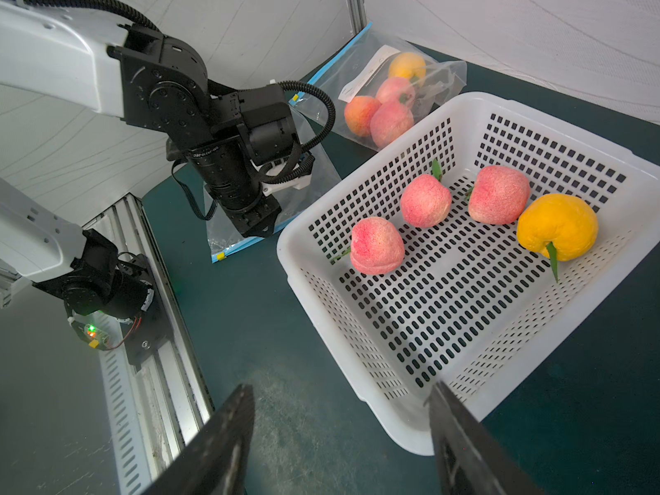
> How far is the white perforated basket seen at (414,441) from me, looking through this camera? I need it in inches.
8.6 inches
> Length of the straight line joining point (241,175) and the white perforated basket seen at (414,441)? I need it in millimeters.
301 millimeters
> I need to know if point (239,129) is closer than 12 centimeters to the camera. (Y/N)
N
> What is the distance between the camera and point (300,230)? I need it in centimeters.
35.3 centimeters
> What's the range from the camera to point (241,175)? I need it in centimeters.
33.0 centimeters
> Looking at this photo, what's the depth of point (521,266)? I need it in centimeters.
35.3 centimeters
